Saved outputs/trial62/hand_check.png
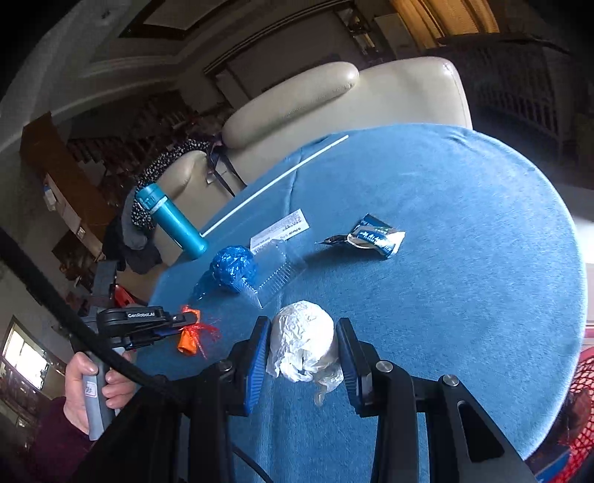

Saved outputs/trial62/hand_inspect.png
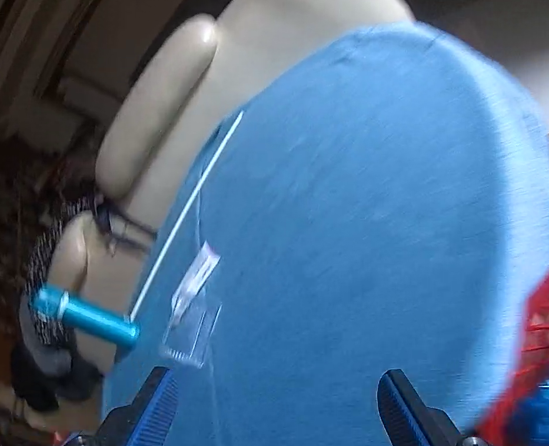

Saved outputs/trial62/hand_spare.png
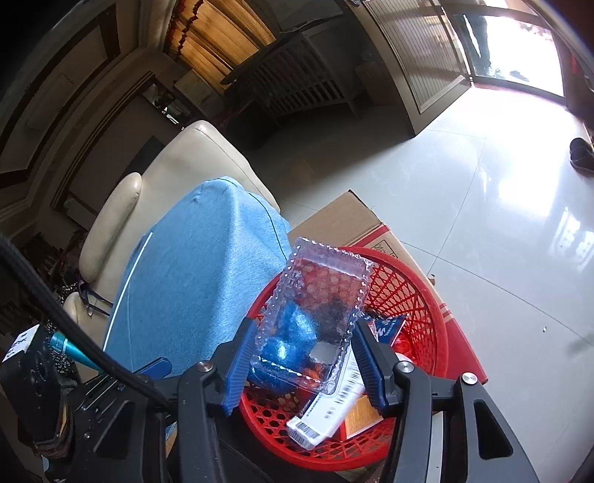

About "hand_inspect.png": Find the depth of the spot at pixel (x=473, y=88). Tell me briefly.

About 26.2cm.

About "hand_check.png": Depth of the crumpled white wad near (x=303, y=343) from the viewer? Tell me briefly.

It's 9.8cm away.

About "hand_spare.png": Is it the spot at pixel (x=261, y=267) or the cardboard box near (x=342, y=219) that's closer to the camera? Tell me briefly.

The spot at pixel (x=261, y=267).

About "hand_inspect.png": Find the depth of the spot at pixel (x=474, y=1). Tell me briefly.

The spot at pixel (x=474, y=1) sits about 135.3cm away.

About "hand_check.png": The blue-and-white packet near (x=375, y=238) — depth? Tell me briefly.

Roughly 23.7cm.

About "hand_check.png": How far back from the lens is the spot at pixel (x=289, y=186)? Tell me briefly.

The camera is 53.8cm from the spot at pixel (x=289, y=186).

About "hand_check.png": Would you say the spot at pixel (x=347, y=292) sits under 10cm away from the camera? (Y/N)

N

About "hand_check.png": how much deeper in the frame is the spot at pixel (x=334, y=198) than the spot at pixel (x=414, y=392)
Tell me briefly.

About 32.4cm.

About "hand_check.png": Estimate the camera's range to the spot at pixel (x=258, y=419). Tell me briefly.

Approximately 18.1cm.

